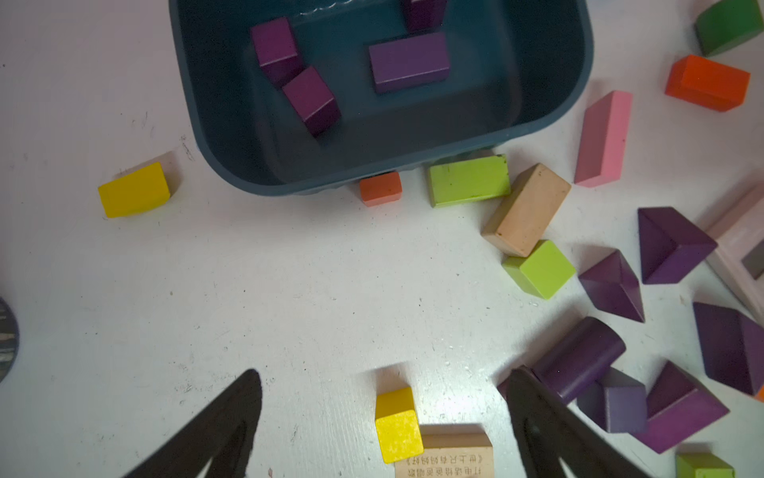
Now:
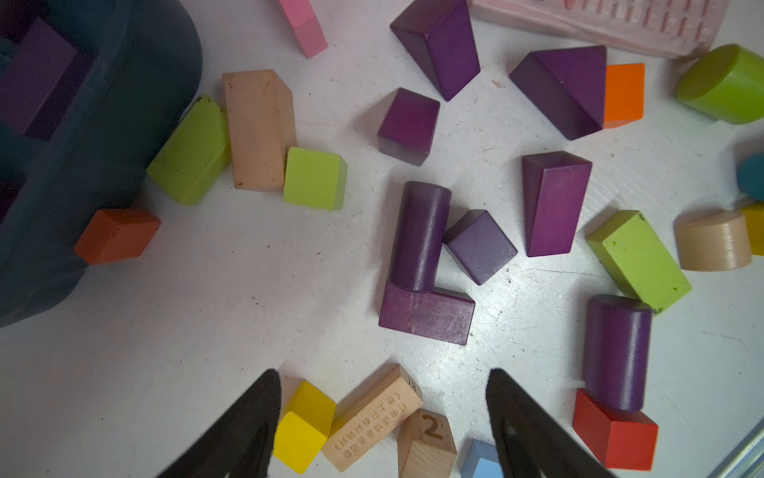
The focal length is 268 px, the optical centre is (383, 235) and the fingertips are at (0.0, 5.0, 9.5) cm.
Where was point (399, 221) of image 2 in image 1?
[571, 337]
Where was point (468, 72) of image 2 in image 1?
[673, 279]
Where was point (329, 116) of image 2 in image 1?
[561, 229]
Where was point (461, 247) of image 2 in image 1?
[612, 398]
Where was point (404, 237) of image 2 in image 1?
[573, 354]
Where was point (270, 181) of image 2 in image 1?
[520, 248]
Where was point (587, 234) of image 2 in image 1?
[679, 451]
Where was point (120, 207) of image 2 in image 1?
[394, 172]
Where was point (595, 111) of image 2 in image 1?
[756, 381]
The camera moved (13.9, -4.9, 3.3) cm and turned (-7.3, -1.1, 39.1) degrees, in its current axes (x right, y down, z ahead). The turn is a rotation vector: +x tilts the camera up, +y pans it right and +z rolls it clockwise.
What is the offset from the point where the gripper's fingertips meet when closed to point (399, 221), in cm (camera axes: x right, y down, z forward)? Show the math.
Same point in image 1: (571, 337)
Lens distortion: small
Without the rotation = (571, 337) rotated by (7.3, 1.1, -39.1) degrees = (588, 162)
Disparity in x = 588 - 399 = 189 px
Pixels from centre = 588 - 383 = 205 px
Depth = (focal length * move right - pixels from centre * move ahead) / disparity = (268 * 13.9 - 205 * 3.3) / 189 = (3725.2 - 676.5) / 189 = 3048.7 / 189 = 16.1 cm
Right of the camera = (x - centre x) * depth / focal length = (399 - 383) * 16.1 / 268 = 1.0 cm
Down from the camera = (y - centre y) * depth / focal length = (221 - 235) * 16.1 / 268 = -0.8 cm
From the fingertips = (right, down, depth) - fingertips = (1.0, -0.8, 16.1) - (0.0, 5.0, 9.5) = (1.0, -5.8, 6.6) cm
Between the fingers? no
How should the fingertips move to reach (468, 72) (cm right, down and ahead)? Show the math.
Same point in image 1: (673, 279)
Lens distortion: small
Without the rotation = (673, 279) rotated by (7.3, 1.1, -39.1) degrees = (643, 43)
Disparity in x = 643 - 468 = 175 px
Pixels from centre = 643 - 383 = 260 px
Depth = (focal length * move right - pixels from centre * move ahead) / disparity = (268 * 13.9 - 260 * 3.3) / 175 = (3725.2 - 858) / 175 = 2867.2 / 175 = 16.4 cm
Right of the camera ~ 5.3 cm
Down from the camera ~ -9.4 cm
From the fingertips = (right, down, depth) - fingertips = (5.3, -9.4, 16.4) - (0.0, 5.0, 9.5) = (5.3, -14.4, 6.9) cm
Between the fingers? no
